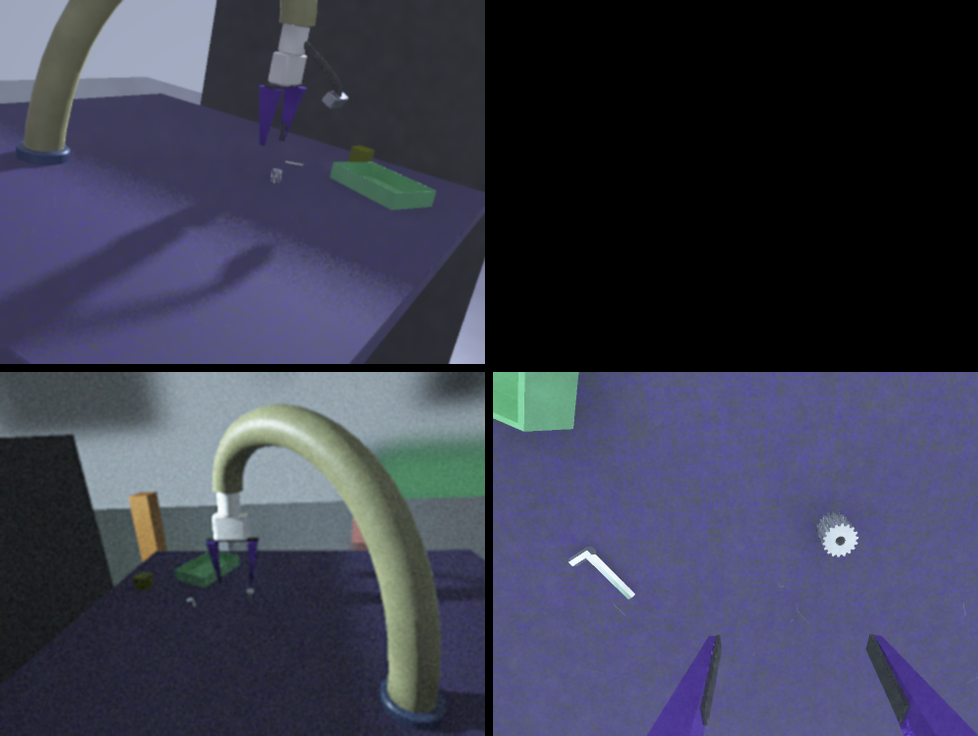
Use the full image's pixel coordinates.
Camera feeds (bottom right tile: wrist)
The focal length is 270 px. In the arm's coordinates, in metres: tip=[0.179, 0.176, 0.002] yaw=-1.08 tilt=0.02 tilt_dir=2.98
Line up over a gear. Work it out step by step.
Gear: at (834, 531)
Spot straight below the gripper: (786, 577)
Error right in the picture ≈ 0.023 m
Error up in the picture ≈ 0.043 m
Picture right, in the arm's axes = (cos(yaw), sin(yaw)) = (cos(-1.08), sin(-1.08)) = (0.471, -0.882)
Picture up, in the arm's axes = (-sin(yaw), cos(yaw)) = (0.882, 0.471)
Move = error right · picture right + error up · picture up = 0.023 · (0.471, -0.882) + 0.043 · (0.882, 0.471) = (0.049, 0.000) m
Goal = tip + move = (0.179, 0.176) + (0.049, 0.000) = (0.228, 0.176) m
Distance to move = √(0.049² + 0.000²) = 0.049 m
Lined up before the move (within 0.02 m)? 0.049 ≥ 0.02, so no
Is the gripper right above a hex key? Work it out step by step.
Hex key: at (602, 568)
Spot straight below the gripper: (786, 577)
Error right in the picture ≈ -0.125 m
Error up in the picture ≈ 0.009 m
Picture right, in the arm's axes = (cos(yaw), sin(yaw)) = (cos(-1.08), sin(-1.08)) = (0.471, -0.882)
Picture up, in the arm's axes = (-sin(yaw), cos(yaw)) = (0.882, 0.471)
Move = error right · picture right + error up · picture up = -0.125 · (0.471, -0.882) + 0.009 · (0.882, 0.471) = (-0.051, 0.114) m
Goal = tip + move = (0.179, 0.176) + (-0.051, 0.114) = (0.128, 0.290) m
Distance to move = √((-0.051)² + 0.114²) = 0.125 m
Lined up (within 0.02 m)? 0.125 ≥ 0.02, so no
